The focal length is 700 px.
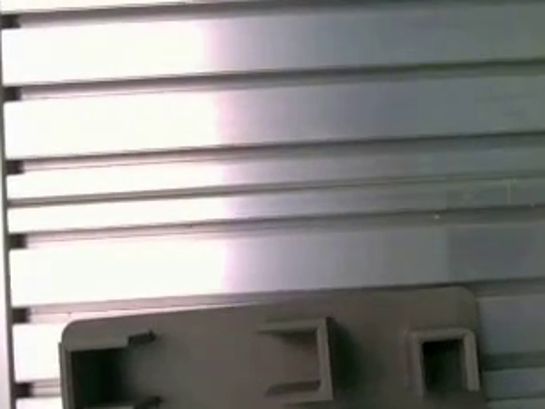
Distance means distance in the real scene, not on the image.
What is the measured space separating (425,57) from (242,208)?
0.422 ft

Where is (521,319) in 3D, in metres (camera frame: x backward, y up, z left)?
(-0.356, -0.061, -0.132)

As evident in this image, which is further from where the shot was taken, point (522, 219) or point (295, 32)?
point (295, 32)

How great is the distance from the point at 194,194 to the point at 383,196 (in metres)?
0.10

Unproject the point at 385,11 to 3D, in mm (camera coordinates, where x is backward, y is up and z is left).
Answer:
(-384, 104, -62)

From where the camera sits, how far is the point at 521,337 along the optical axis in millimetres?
355

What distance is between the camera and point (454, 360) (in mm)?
341

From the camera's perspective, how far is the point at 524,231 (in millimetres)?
362

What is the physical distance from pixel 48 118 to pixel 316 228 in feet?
0.51

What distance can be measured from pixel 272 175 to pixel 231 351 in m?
0.10

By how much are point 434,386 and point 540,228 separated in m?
0.10

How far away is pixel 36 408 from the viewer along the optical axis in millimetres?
377

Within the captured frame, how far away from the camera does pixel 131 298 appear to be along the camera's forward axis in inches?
14.96

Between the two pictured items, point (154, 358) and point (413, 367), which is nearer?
point (413, 367)

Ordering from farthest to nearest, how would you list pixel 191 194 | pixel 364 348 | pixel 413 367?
pixel 191 194
pixel 364 348
pixel 413 367

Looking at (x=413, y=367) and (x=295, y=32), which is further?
(x=295, y=32)

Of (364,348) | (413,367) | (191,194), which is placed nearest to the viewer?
(413,367)

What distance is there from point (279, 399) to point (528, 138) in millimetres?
191

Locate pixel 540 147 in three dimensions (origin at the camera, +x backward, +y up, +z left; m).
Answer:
(-0.366, 0.031, -0.145)

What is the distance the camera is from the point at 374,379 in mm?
355

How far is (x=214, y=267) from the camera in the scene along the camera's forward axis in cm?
37.7

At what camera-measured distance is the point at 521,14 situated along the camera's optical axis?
1.234 ft

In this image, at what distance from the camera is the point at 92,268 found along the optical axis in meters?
0.38
